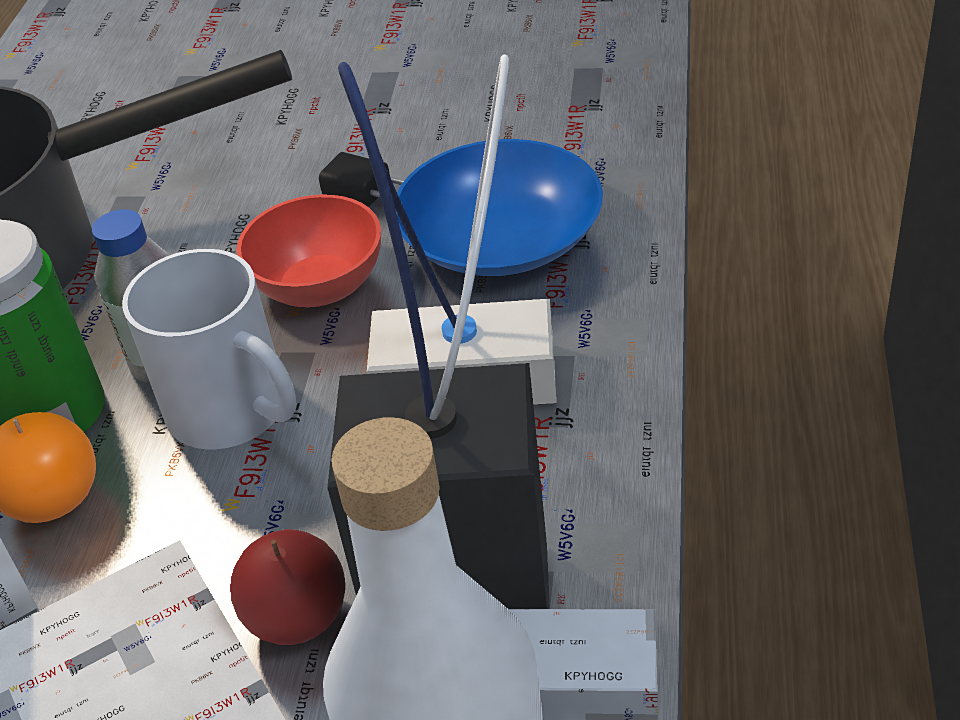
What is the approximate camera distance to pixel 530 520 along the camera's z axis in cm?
61.4

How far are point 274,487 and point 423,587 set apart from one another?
0.39m

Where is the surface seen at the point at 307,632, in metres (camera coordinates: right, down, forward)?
(-0.089, 0.140, 0.686)

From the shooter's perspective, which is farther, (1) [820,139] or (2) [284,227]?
(1) [820,139]

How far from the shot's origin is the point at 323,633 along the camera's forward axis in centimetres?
71.4

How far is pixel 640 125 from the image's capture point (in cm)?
102.7

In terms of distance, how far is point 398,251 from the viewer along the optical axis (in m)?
0.51

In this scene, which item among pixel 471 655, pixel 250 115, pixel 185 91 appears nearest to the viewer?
pixel 471 655

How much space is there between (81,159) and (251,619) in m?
0.53

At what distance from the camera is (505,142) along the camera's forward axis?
3.184 ft

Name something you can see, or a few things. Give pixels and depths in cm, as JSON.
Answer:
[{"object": "bowl", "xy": [520, 208], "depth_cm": 96.0}]

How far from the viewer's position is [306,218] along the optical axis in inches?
37.01

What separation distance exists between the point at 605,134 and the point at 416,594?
66.5cm

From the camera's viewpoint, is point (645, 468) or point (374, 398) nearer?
point (374, 398)

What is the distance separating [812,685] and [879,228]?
35.57 inches

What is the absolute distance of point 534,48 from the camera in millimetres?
1124

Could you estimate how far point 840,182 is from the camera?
233.0 cm

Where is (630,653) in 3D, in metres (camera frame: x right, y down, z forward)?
(0.068, 0.133, 0.607)
